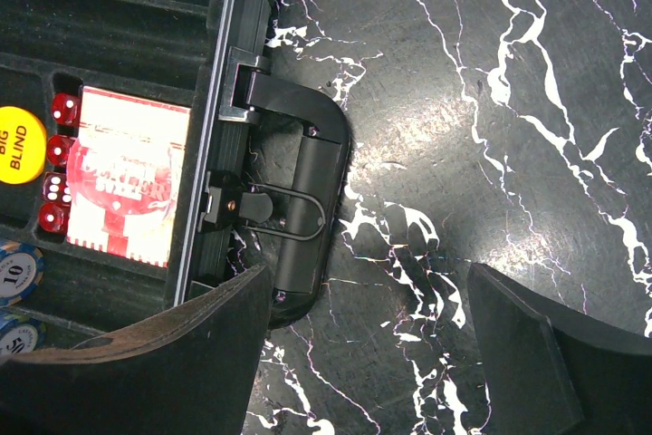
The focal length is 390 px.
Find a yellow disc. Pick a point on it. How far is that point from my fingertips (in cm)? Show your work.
Where the fingertips would meet: at (370, 272), depth ≈ 14.9 cm
Yellow disc: at (18, 133), depth ≈ 24.7 cm
Ahead = object depth - fingertip depth = 24.7 - 14.9 = 9.8 cm
Right of the fingertips ≈ -22.5 cm
Down from the fingertips ≈ -7.5 cm
Total distance = √(ahead² + right² + down²) = √(9.8² + (-22.5)² + (-7.5)²) = 25.7 cm
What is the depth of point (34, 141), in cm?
24.6
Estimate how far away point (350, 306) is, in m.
0.24
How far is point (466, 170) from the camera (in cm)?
22.6
